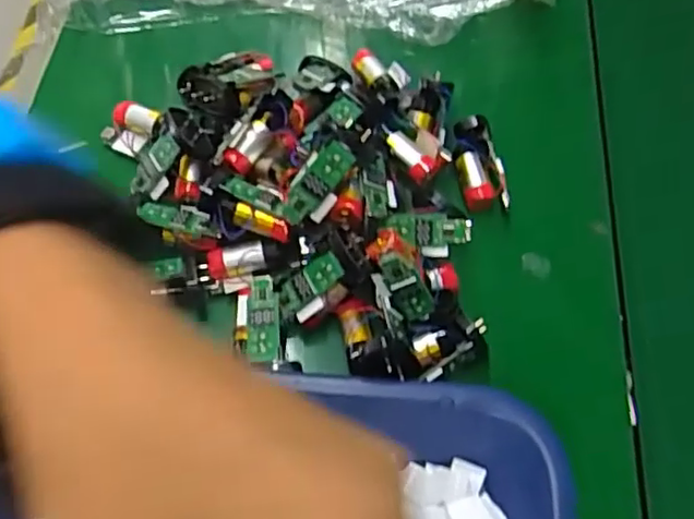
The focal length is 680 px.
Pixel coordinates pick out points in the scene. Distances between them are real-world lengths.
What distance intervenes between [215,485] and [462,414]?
0.176 meters

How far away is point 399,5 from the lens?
416 mm

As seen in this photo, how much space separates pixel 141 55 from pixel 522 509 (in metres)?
0.389

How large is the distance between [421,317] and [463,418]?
51 millimetres

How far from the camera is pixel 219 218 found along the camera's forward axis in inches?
13.37

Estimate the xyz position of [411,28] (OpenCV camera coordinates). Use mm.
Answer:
(41, -146, 429)

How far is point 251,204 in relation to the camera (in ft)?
1.086

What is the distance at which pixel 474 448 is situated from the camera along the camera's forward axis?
30.1 centimetres

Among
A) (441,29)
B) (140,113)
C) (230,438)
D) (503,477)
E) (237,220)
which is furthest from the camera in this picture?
(441,29)

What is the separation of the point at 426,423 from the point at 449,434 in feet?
0.037

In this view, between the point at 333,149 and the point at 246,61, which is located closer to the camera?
the point at 333,149

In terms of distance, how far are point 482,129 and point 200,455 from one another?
277 millimetres

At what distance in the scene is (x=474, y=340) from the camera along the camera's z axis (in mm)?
313

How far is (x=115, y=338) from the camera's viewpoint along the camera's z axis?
0.161 m

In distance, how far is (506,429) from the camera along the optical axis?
0.291 meters

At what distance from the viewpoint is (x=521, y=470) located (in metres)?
0.290

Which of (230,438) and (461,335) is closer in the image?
(230,438)

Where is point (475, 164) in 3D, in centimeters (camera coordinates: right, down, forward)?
(7.0, -5.2, 36.9)

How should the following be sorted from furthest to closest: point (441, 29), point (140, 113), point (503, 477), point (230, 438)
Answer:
point (441, 29) → point (140, 113) → point (503, 477) → point (230, 438)

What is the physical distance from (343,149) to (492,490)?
166 millimetres

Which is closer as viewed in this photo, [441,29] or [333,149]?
[333,149]

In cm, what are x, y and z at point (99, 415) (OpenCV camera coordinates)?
(-5.4, 3.4, 14.7)

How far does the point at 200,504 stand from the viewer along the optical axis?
136mm
